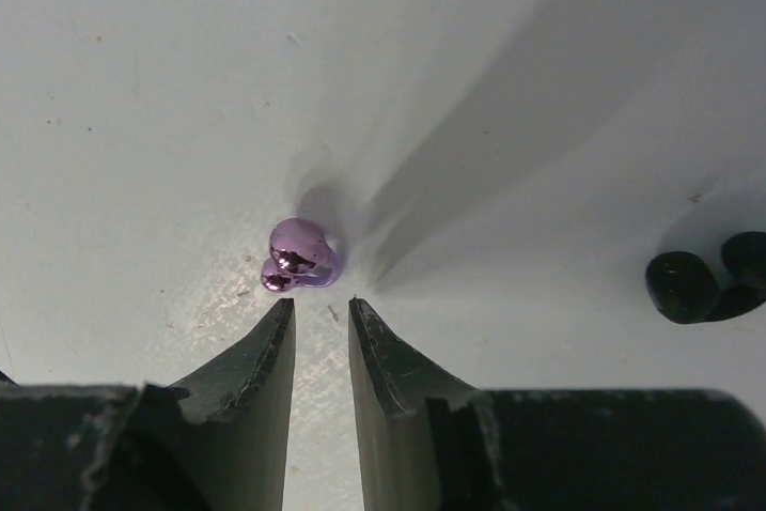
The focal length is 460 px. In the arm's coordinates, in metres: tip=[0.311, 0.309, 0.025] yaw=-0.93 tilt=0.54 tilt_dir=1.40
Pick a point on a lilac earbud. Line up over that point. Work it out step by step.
Lilac earbud: pixel (301, 264)
Spot straight below the gripper: (335, 290)
Error right in the picture ≈ -0.006 m
Error up in the picture ≈ 0.016 m
Picture right, in the arm's axes = (cos(yaw), sin(yaw)) = (cos(-0.93), sin(-0.93)) = (0.598, -0.802)
Picture up, in the arm's axes = (-sin(yaw), cos(yaw)) = (0.802, 0.598)
Move = error right × picture right + error up × picture up = -0.006 × (0.598, -0.802) + 0.016 × (0.802, 0.598) = (0.009, 0.014) m
Goal = tip + move = (0.311, 0.309) + (0.009, 0.014) = (0.320, 0.323) m
Length of the move = √(0.009² + 0.014²) = 0.017 m
Lined up before moving (within 0.02 m)? 0.017 < 0.02, so yes
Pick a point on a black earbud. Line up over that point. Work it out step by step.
Black earbud: pixel (691, 302)
Spot straight below the gripper: (335, 290)
Error right in the picture ≈ 0.093 m
Error up in the picture ≈ 0.026 m, after correcting for the viewing angle (in raw pixels, the point is below the landing spot)
Picture right, in the arm's axes = (cos(yaw), sin(yaw)) = (cos(-0.93), sin(-0.93)) = (0.598, -0.802)
Picture up, in the arm's axes = (-sin(yaw), cos(yaw)) = (0.802, 0.598)
Move = error right × picture right + error up × picture up = 0.093 × (0.598, -0.802) + 0.026 × (0.802, 0.598) = (0.076, -0.059) m
Goal = tip + move = (0.311, 0.309) + (0.076, -0.059) = (0.387, 0.250) m
Length of the move = √(0.076² + (-0.059)²) = 0.096 m
Lined up before moving (within 0.02 m)? 0.096 ≥ 0.02, so no
